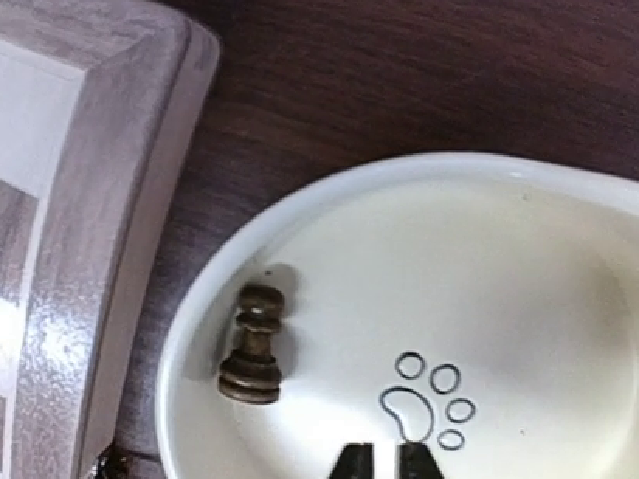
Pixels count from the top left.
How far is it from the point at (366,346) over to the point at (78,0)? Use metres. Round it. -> 0.11 m.
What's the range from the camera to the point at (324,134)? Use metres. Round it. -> 0.13 m.
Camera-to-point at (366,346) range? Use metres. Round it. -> 0.13 m.
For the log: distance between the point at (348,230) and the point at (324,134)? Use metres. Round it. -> 0.03 m.
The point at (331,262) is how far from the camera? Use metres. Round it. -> 0.13 m.
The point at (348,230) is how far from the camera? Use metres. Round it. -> 0.12 m.
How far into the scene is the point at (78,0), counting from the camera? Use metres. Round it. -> 0.11 m.
